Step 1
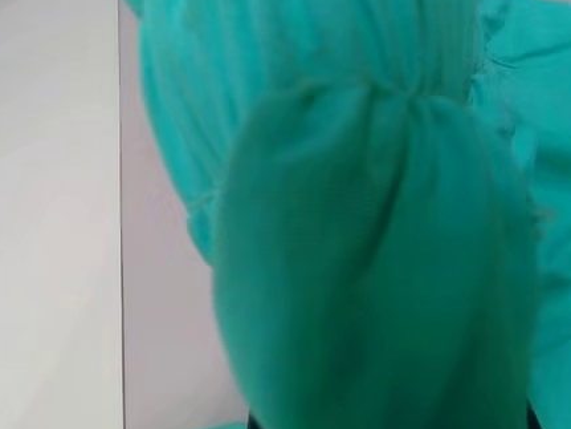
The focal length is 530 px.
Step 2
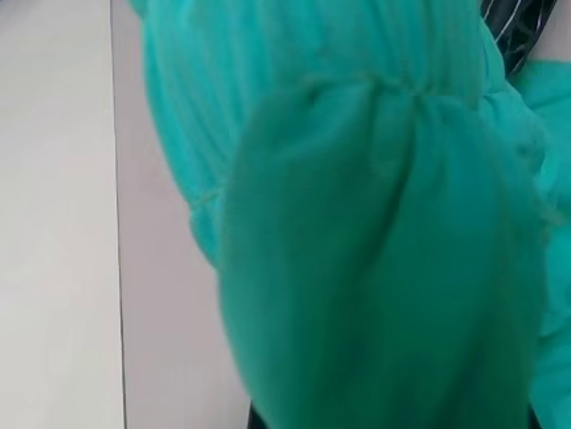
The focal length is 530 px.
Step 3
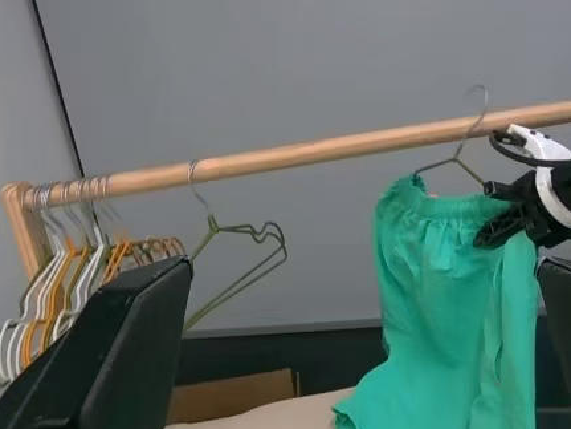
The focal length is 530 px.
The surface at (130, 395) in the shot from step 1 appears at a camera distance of 10.2 inches.
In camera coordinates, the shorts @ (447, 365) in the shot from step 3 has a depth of 23.4 inches.
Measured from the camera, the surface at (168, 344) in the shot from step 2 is 10.7 inches away.
